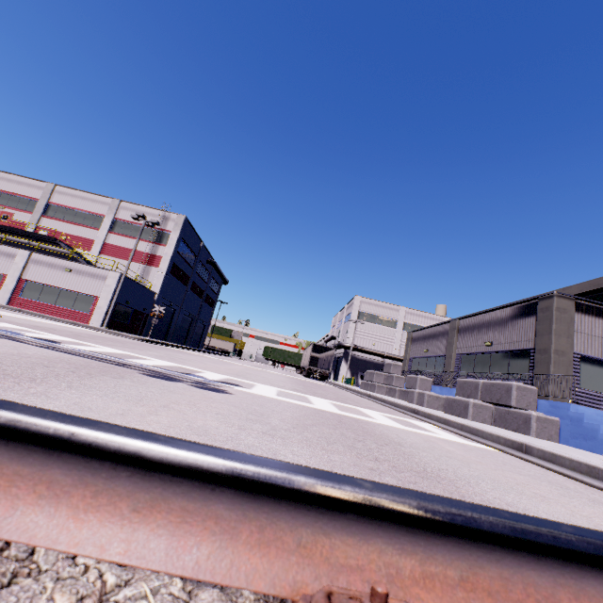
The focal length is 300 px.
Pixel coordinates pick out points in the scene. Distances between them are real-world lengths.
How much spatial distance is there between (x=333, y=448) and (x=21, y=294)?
33.3m

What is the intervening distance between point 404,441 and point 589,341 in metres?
14.9

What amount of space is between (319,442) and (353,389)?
18.4 meters

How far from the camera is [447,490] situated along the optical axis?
7.70 ft

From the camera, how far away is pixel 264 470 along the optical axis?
0.61 meters

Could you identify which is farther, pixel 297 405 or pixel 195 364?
pixel 195 364

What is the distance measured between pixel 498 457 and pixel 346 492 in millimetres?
5917

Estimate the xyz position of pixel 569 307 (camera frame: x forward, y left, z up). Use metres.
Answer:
(13.75, -12.22, -0.28)

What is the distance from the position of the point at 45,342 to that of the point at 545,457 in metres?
9.81

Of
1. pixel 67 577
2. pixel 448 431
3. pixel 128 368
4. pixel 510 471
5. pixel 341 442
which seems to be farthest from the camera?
pixel 448 431

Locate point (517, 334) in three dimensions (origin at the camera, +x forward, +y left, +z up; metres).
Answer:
(15.83, -11.35, -1.71)

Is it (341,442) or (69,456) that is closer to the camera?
(69,456)

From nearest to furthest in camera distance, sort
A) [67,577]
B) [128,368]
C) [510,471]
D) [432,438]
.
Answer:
[67,577], [510,471], [128,368], [432,438]

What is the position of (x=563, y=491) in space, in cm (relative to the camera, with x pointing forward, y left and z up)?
(344, -300, -217)

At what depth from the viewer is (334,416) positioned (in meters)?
5.23

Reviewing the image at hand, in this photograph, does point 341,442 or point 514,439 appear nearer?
point 341,442

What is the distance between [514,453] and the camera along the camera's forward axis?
223 inches

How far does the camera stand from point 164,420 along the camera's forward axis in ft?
7.90

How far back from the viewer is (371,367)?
164 ft

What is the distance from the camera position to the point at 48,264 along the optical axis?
26.2 meters

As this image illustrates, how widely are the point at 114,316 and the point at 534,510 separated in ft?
103

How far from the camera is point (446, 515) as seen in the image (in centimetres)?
62

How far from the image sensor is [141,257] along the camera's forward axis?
35.1m
